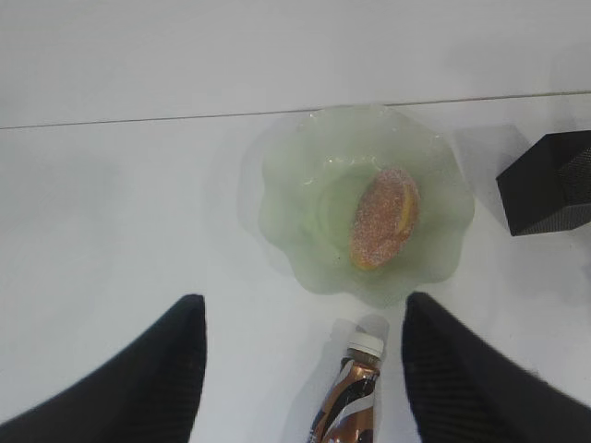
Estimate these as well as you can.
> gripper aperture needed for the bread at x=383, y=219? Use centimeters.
6.0 centimeters
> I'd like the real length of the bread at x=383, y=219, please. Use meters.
0.114 meters
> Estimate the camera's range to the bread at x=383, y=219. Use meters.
0.447 meters
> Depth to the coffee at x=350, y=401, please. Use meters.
0.408 meters
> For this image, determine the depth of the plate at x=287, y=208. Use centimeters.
48.6 centimeters
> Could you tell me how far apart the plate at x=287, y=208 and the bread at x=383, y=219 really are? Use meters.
0.104 meters
